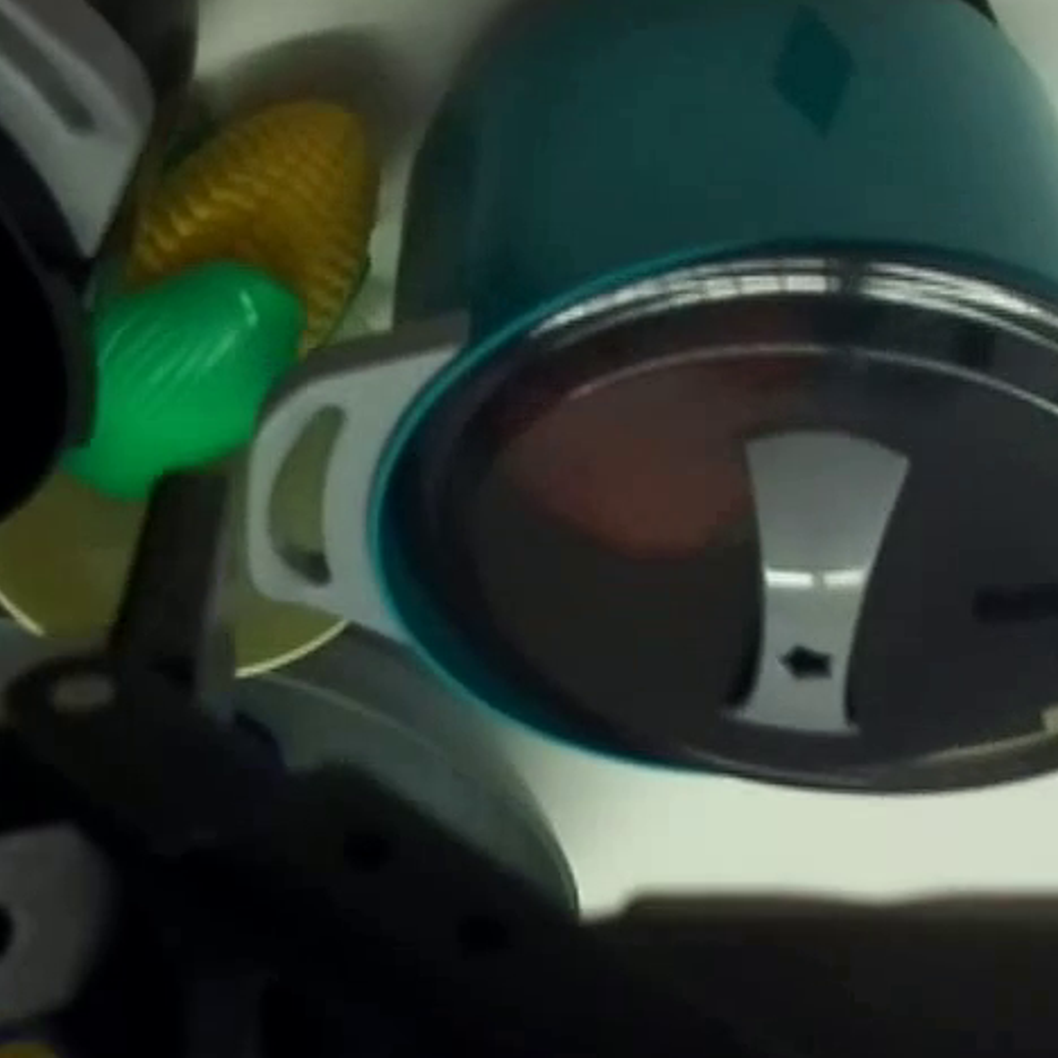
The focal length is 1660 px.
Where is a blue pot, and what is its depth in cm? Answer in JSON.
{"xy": [760, 417], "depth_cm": 20.2}
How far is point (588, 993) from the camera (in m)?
0.08
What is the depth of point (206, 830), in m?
0.09
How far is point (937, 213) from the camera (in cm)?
20.0
